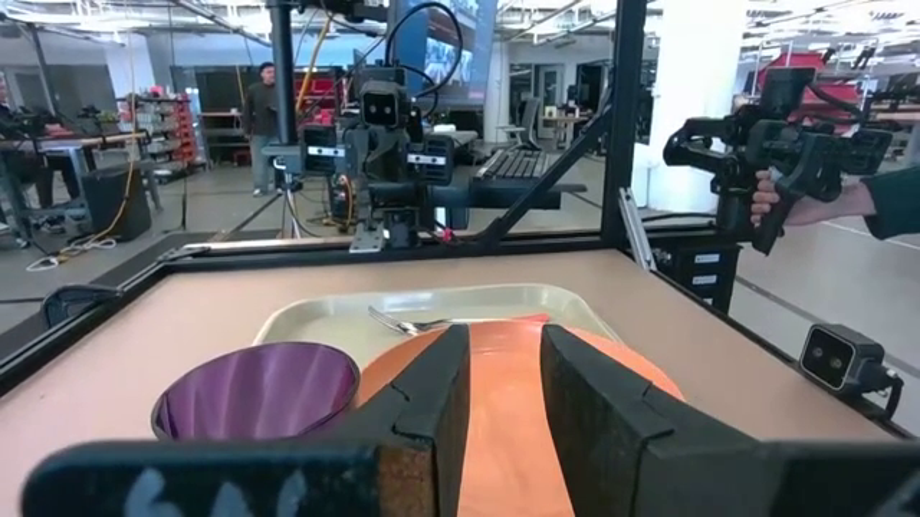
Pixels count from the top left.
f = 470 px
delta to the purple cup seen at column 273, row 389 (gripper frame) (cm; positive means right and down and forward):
[-11.1, 9.1, 11.0]
